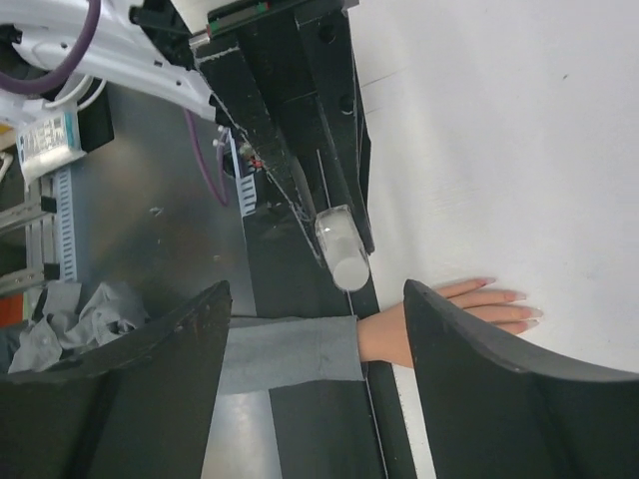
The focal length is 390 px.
Depth of the spot at [625, 254] from the viewer in millimetres?

The depth is 396 millimetres.

ok so the spot at [271, 390] and the spot at [148, 236], which one is further away from the camera in this shot

The spot at [148, 236].

State how much farther from the camera the spot at [53, 192] is than the spot at [319, 98]. Answer in millimetres.

525 millimetres more distance.

